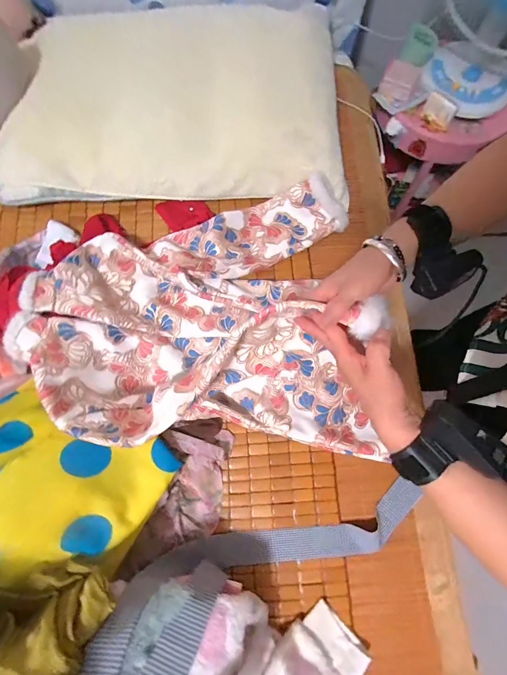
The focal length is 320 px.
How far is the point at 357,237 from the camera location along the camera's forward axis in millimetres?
647

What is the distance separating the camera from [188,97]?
0.557 metres

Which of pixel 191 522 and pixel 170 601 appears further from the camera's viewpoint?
pixel 191 522

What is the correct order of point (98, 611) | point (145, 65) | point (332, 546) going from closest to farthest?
point (98, 611), point (332, 546), point (145, 65)

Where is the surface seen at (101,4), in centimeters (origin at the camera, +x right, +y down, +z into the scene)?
(-31.6, -69.5, 65.2)

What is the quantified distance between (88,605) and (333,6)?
109.4 cm

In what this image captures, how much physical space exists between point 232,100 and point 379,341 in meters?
0.501

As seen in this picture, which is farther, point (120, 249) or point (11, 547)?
point (120, 249)

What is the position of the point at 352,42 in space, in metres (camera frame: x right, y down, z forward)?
(0.235, -0.704, 0.744)

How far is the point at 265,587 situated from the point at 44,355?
1.608 ft

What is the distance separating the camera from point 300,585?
0.512 m

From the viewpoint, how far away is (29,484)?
401mm

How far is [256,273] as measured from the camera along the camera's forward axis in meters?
0.616

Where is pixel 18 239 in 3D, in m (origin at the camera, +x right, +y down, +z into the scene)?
(-0.480, -0.202, 0.656)

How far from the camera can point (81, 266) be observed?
556 mm

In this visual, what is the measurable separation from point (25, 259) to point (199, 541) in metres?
0.615

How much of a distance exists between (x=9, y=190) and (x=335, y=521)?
0.840m

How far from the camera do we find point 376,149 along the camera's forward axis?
0.697m

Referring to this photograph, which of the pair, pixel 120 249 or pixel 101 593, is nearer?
pixel 101 593

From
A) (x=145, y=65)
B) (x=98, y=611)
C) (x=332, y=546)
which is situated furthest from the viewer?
(x=145, y=65)

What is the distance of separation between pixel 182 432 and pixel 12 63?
747 millimetres

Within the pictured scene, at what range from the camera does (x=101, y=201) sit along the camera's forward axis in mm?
647

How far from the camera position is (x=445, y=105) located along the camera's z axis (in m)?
0.729
